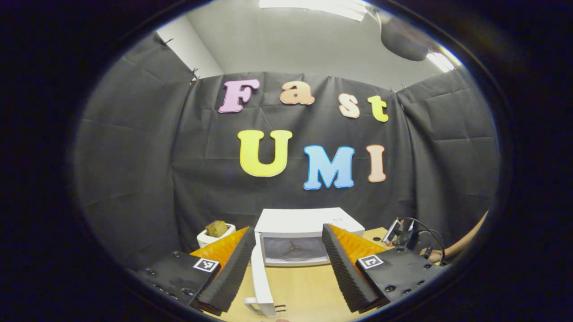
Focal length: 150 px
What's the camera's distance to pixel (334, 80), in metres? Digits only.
1.030

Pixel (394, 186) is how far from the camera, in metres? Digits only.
0.889

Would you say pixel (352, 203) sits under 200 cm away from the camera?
Yes.

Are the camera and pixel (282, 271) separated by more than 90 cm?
No.

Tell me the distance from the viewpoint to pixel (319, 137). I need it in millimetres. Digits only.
926

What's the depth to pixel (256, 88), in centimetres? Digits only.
94.8

